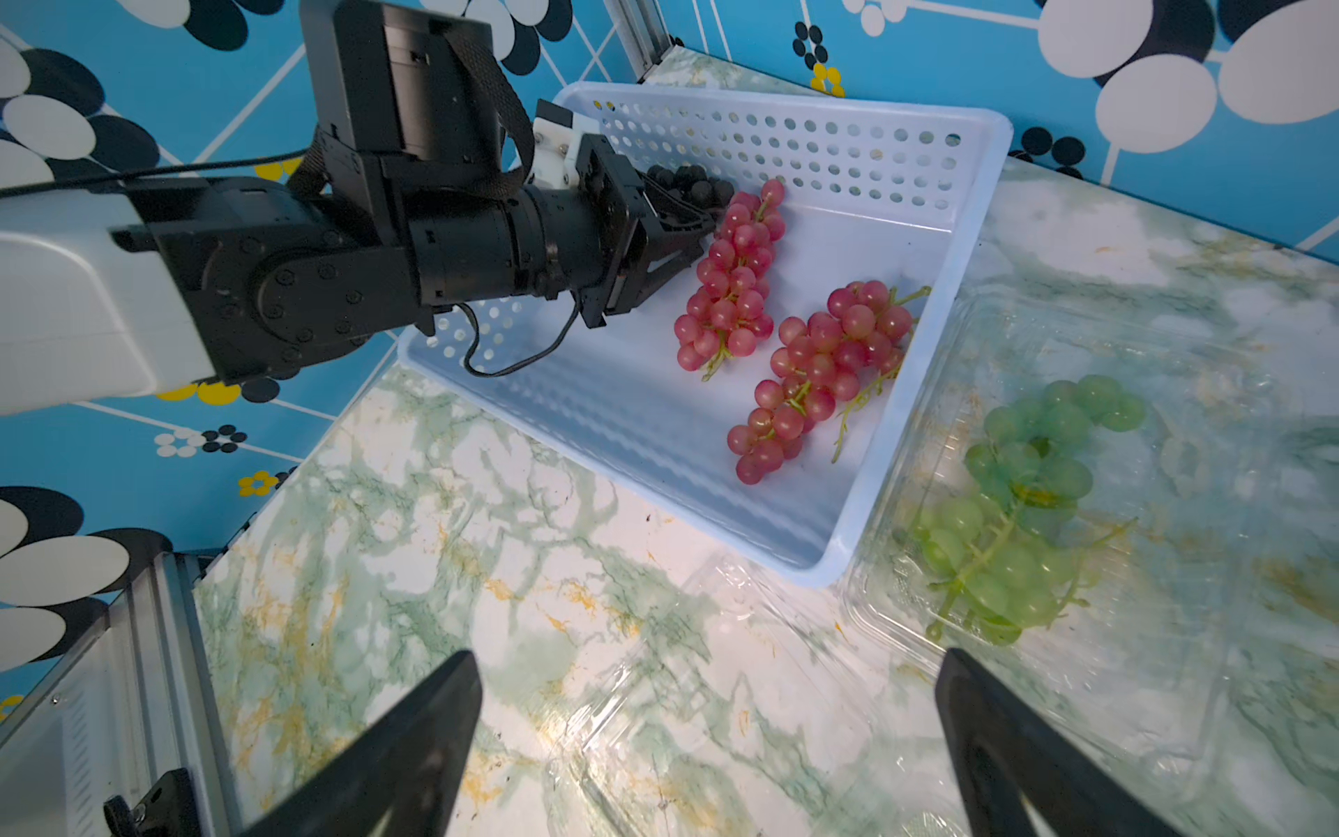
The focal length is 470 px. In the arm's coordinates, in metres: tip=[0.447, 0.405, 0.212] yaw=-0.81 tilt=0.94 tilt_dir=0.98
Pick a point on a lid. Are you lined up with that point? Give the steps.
Lid: pixel (732, 734)
Going straight down, the gripper lands at: (792, 659)
Gap right in the picture ≈ -0.036 m
Gap up in the picture ≈ -0.036 m
Picture right, in the arm's axes = (cos(yaw), sin(yaw)) = (cos(-0.81), sin(-0.81)) = (0.689, -0.724)
Picture up, in the arm's axes = (-sin(yaw), cos(yaw)) = (0.724, 0.689)
Move = gap right × picture right + gap up × picture up = -0.036 × (0.689, -0.724) + (-0.036) × (0.724, 0.689) = (-0.051, 0.001) m
Target = tip + move = (0.447, 0.405) + (-0.051, 0.001) = (0.396, 0.406) m
Length of the move = √((-0.051)² + 0.001²) = 0.051 m
Lined up (within 0.02 m)? 0.051 ≥ 0.02, so no
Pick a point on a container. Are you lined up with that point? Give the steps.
Container: pixel (890, 172)
Going straight down, the gripper lands at: (792, 659)
Gap right in the picture ≈ 0.088 m
Gap up in the picture ≈ 0.268 m
Picture right, in the arm's axes = (cos(yaw), sin(yaw)) = (cos(-0.81), sin(-0.81)) = (0.689, -0.724)
Picture up, in the arm's axes = (-sin(yaw), cos(yaw)) = (0.724, 0.689)
Move = gap right × picture right + gap up × picture up = 0.088 × (0.689, -0.724) + 0.268 × (0.724, 0.689) = (0.255, 0.121) m
Target = tip + move = (0.447, 0.405) + (0.255, 0.121) = (0.702, 0.526) m
Length of the move = √(0.255² + 0.121²) = 0.282 m
Lined up (within 0.02 m)? 0.282 ≥ 0.02, so no
